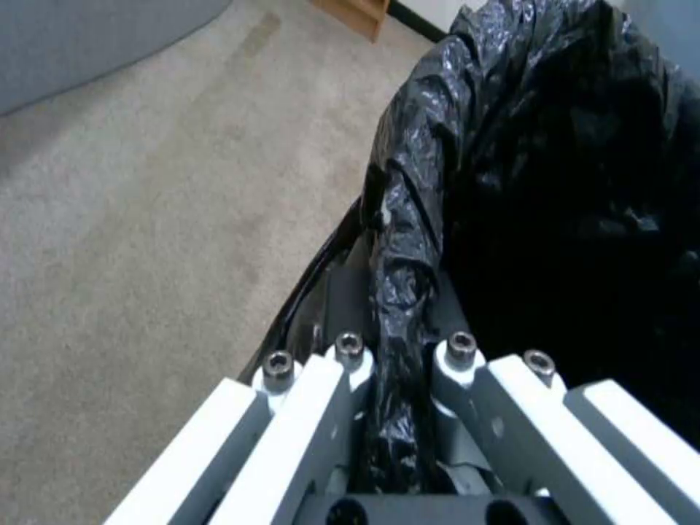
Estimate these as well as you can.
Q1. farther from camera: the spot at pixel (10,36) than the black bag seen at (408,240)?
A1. Yes.

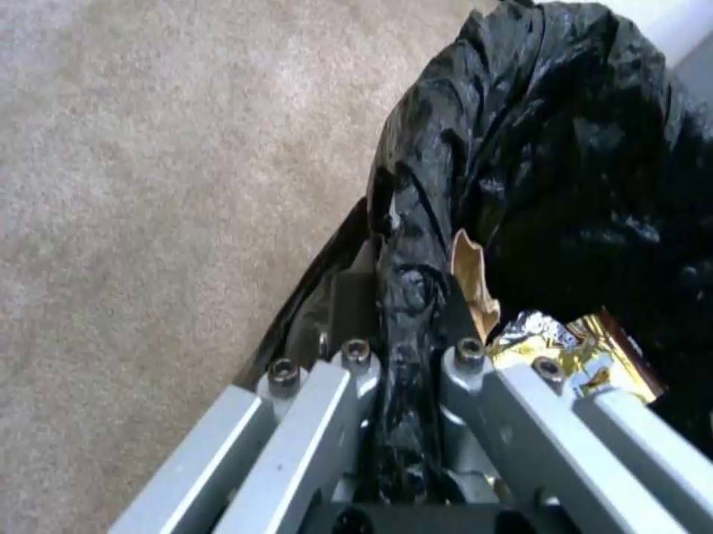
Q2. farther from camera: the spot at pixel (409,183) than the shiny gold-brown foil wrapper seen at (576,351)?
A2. No.

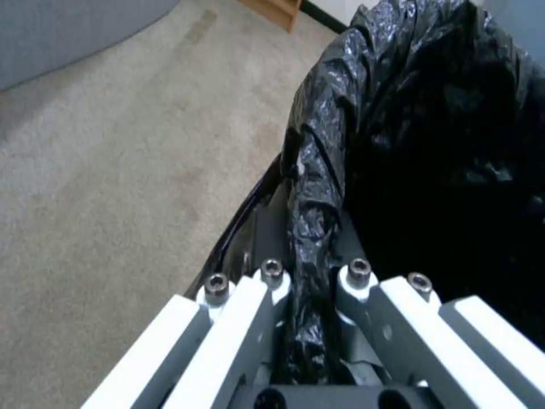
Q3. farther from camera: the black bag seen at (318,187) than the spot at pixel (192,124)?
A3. No.

